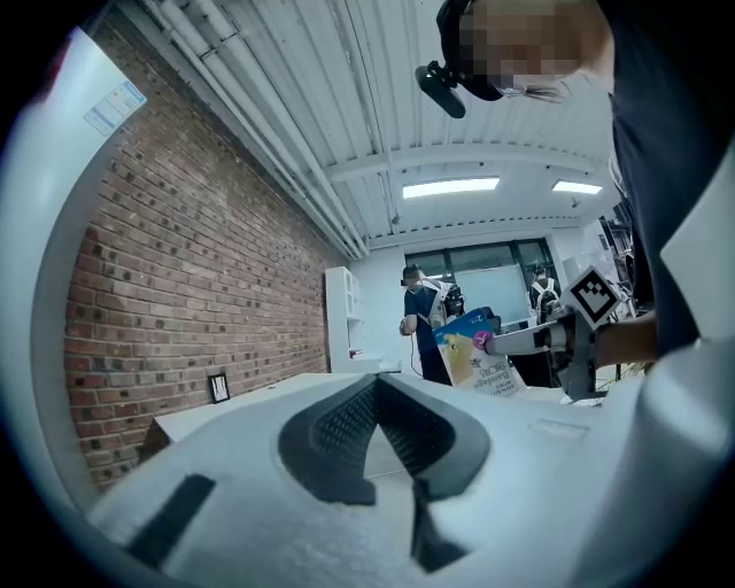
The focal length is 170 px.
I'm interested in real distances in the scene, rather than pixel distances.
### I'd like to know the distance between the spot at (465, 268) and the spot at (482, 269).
~40 centimeters

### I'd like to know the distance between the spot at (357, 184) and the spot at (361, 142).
~61 centimeters

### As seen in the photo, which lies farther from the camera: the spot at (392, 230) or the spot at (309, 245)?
the spot at (392, 230)

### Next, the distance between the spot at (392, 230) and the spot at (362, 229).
~61 centimeters

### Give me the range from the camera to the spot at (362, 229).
~312 centimeters

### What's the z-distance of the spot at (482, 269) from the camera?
~342 centimeters

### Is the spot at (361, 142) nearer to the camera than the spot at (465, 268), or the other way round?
the spot at (361, 142)

